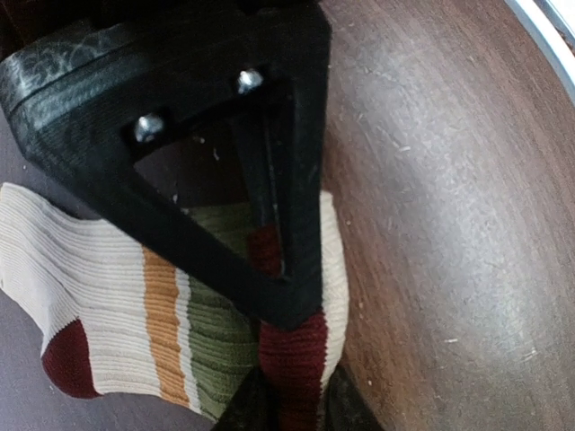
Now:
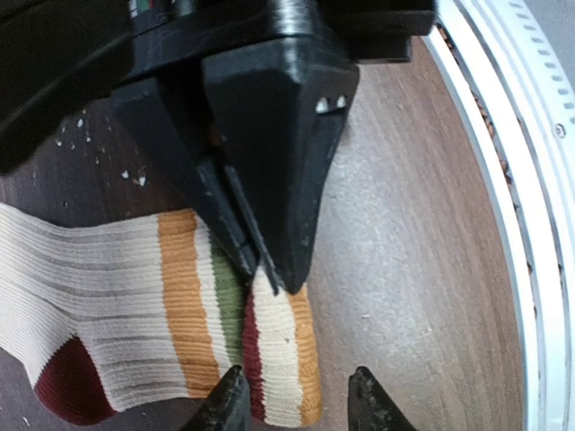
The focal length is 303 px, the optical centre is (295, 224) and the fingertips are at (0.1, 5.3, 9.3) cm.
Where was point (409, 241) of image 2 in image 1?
[505, 239]
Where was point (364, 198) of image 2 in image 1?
[441, 186]
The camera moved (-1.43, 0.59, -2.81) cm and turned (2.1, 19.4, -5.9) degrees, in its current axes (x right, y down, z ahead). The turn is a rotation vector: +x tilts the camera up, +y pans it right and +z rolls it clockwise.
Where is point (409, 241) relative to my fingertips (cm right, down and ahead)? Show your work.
In image 1: (505, 239)
Lens distortion: too large to triangulate
Depth by eye ≈ 12.8 cm
Right of the camera ≈ 5.1 cm
Down from the camera ≈ 0.8 cm
Offset = (right, down, depth) − fingertips = (5.1, 0.8, 12.8) − (0.1, 5.3, 9.3) = (5.0, -4.5, 3.5) cm
Between the fingers? no
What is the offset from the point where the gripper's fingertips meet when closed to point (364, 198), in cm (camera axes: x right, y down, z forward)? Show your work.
In image 1: (441, 186)
Lens distortion: too large to triangulate
Depth by eye ≈ 12.8 cm
Right of the camera = (x − centre x) × depth ÷ focal length = (364 − 295) × 12.8 ÷ 303 = 2.9 cm
Down from the camera = (y − centre y) × depth ÷ focal length = (198 − 224) × 12.8 ÷ 303 = -1.1 cm
Offset = (right, down, depth) − fingertips = (2.9, -1.1, 12.8) − (0.1, 5.3, 9.3) = (2.8, -6.4, 3.5) cm
Between the fingers? no
